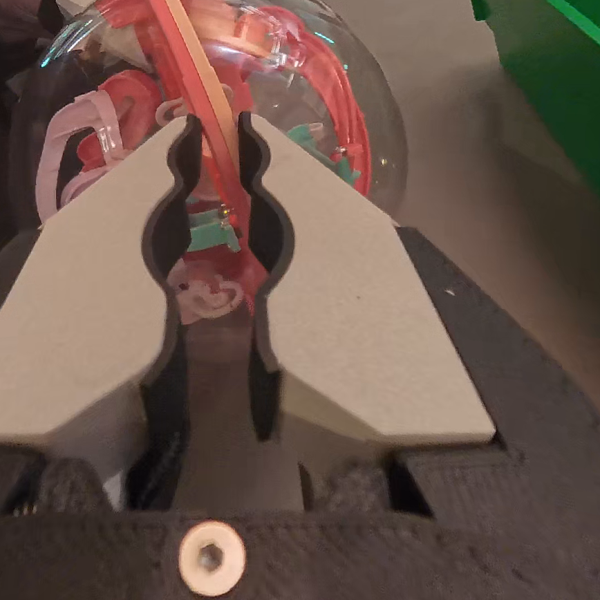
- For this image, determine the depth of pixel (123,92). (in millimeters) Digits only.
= 155
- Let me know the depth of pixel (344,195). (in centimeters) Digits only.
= 10.4
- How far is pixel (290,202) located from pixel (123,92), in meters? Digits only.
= 0.087
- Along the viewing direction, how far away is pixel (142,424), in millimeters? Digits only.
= 74
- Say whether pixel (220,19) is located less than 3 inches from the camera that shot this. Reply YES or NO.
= NO
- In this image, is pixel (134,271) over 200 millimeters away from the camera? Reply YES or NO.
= NO
